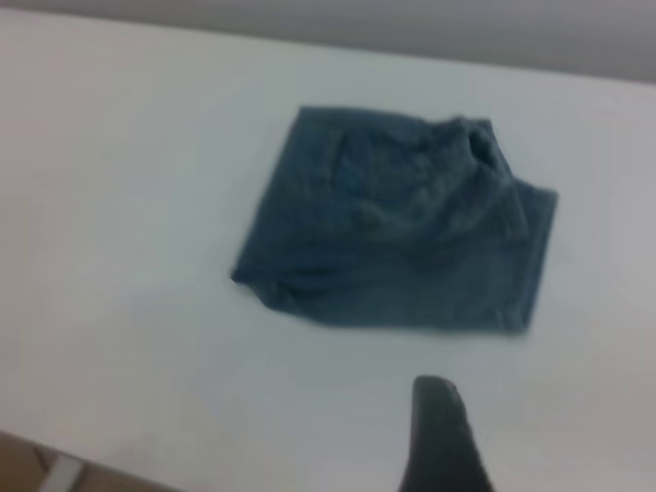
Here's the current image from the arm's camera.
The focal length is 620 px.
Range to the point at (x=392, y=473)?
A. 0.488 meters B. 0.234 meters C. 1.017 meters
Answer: A
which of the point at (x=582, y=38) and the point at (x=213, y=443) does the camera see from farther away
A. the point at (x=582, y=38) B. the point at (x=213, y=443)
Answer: A
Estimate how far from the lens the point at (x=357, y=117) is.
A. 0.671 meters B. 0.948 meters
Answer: A
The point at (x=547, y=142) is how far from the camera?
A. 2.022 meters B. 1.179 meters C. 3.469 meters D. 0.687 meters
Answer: D
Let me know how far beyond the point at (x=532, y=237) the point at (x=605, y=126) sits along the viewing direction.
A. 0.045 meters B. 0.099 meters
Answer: B
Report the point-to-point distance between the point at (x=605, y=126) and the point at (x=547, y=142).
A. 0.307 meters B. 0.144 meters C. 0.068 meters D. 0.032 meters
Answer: C
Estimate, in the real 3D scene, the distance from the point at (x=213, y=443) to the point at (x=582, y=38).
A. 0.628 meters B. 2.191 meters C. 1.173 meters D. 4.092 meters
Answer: A
